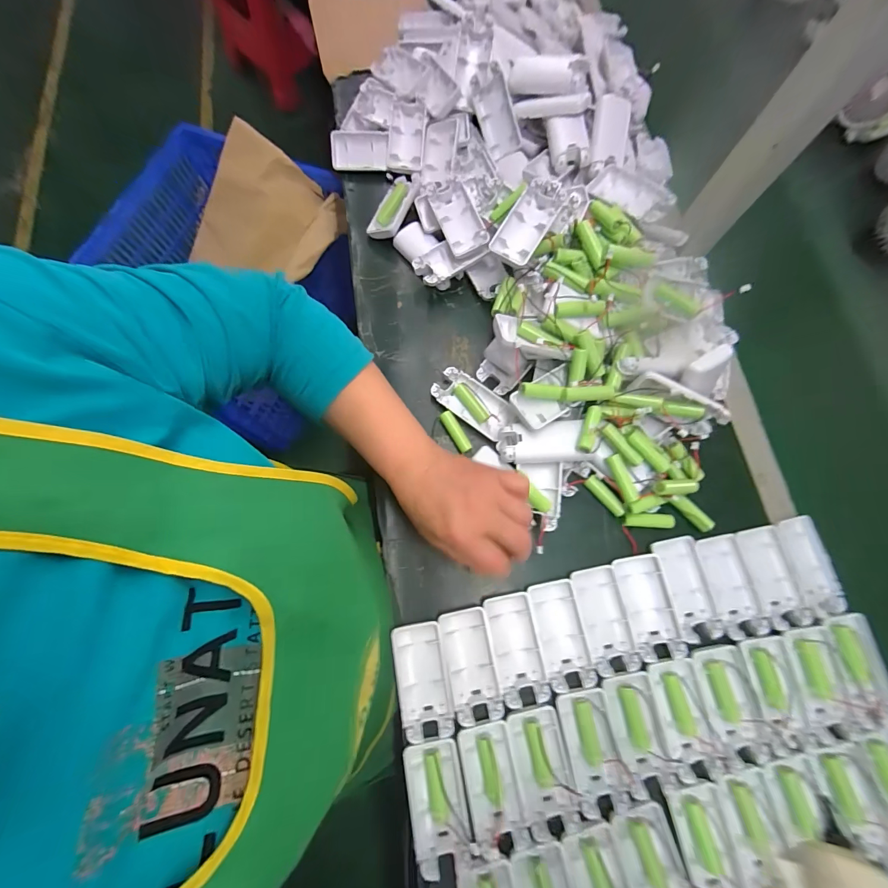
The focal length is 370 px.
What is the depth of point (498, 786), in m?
0.314
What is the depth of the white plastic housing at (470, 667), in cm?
35.1
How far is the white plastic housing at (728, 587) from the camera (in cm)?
37.5
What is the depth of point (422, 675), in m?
0.339
